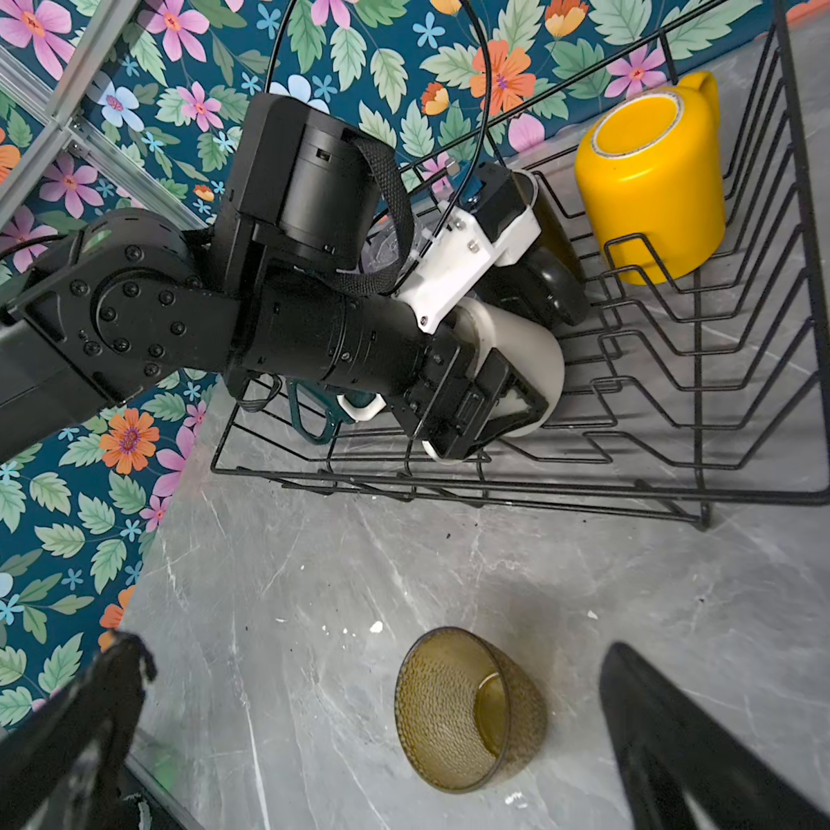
**Image-space vertical direction of the yellow mug relative to the dish rack near (695, 416): up or down?
A. up
B. down**
A

**To close up the space between the gripper and the yellow mug, which way should the gripper move sideways?
A. left
B. right**
B

**Which side of the gripper jaws is the dish rack near (695, 416) on in the image, right or left?
A. left
B. right**
B

**Say the robot moves its gripper 10 cm forward in the direction it's pointing. Would the fingertips end up past where they'd be level with the dish rack near (695, 416)?
A. No
B. Yes**
A

